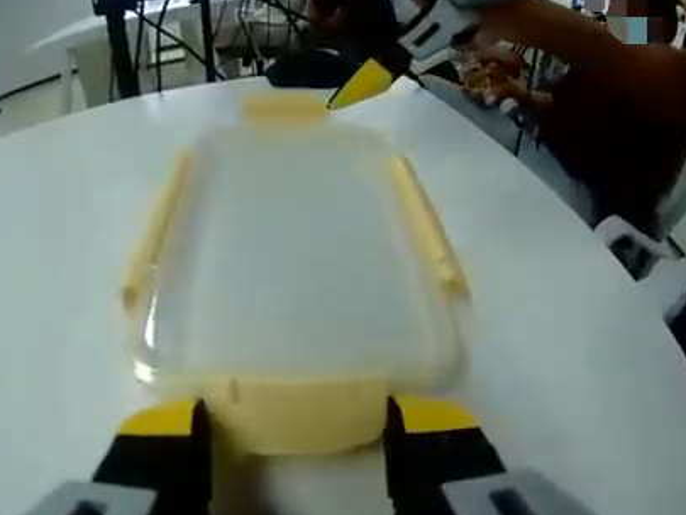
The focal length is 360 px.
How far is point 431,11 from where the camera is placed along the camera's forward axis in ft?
0.680

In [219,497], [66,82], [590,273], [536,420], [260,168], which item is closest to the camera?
[219,497]

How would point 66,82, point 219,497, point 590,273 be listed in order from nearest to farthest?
1. point 219,497
2. point 590,273
3. point 66,82

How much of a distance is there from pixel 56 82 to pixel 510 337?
4.880 meters

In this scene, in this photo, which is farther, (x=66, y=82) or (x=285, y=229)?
(x=66, y=82)

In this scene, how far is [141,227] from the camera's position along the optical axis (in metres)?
0.185

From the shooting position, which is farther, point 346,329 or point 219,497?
point 346,329

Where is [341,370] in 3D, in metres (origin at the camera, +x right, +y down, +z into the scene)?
(0.000, 0.045, 0.139)

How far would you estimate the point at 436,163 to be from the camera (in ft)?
0.845

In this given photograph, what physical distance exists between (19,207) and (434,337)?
0.298m

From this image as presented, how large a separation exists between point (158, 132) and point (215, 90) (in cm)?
10.9

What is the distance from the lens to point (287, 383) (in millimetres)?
115

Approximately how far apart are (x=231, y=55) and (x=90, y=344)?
2.084 metres

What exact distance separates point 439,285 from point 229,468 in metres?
0.123

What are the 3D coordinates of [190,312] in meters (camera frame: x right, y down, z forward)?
(-0.068, 0.026, 0.150)

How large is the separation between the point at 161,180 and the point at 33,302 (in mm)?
122

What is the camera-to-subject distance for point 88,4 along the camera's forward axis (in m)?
2.530

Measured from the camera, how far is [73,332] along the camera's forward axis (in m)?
0.131

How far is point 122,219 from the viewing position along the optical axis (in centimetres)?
18.8

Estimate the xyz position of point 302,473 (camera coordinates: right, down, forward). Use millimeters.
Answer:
(-11, 76, 108)

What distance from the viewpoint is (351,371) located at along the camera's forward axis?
0.139 m

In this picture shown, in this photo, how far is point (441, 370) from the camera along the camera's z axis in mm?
142

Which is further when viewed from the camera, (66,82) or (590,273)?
(66,82)
